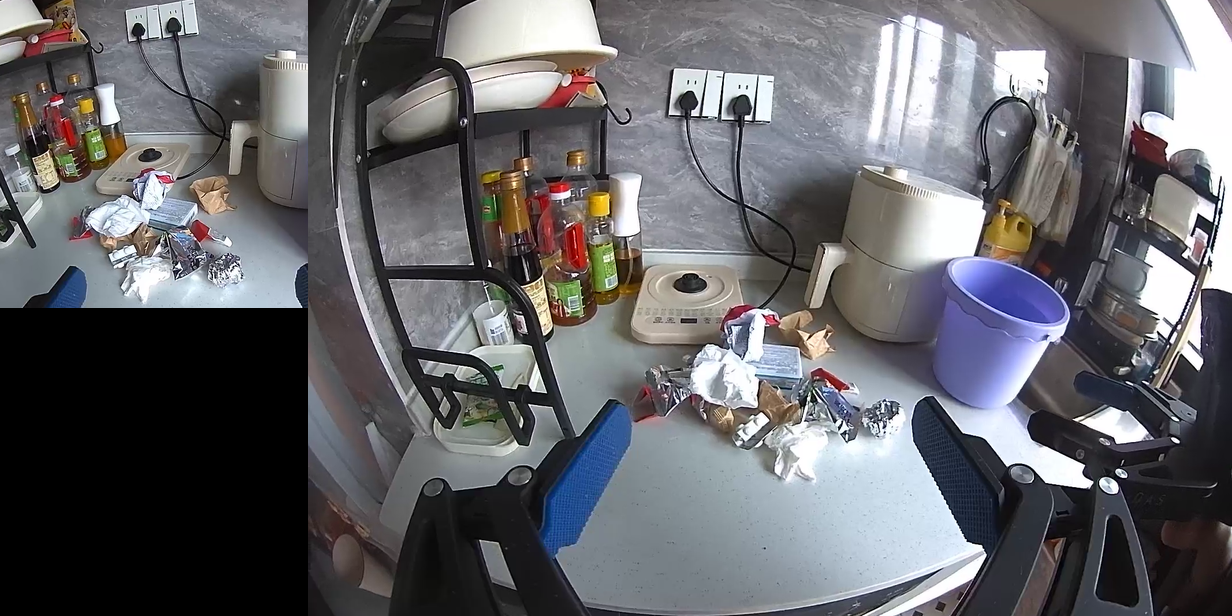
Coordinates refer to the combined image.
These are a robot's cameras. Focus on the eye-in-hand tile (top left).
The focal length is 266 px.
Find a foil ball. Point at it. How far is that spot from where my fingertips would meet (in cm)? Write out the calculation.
Where the fingertips would meet: pixel (191, 263), depth ≈ 12.9 cm
Foil ball: pixel (224, 270), depth ≈ 32.0 cm
Ahead = object depth - fingertip depth = 32.0 - 12.9 = 19.1 cm
Right of the fingertips ≈ 4.3 cm
Down from the fingertips ≈ 6.3 cm
Straight-line distance = sqrt(ahead^2 + right^2 + down^2) = sqrt(19.1^2 + 4.3^2 + 6.3^2) = 20.6 cm
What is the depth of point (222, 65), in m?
0.57
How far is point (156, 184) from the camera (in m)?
0.44
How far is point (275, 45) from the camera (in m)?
0.51
